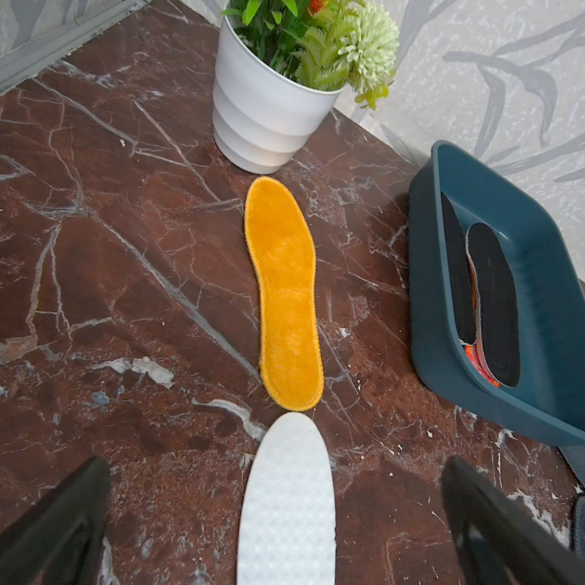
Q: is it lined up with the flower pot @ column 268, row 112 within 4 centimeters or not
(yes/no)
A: No.
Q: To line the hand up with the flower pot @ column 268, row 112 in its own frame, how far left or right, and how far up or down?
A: Left: 0.9 centimeters; up: 8.9 centimeters.
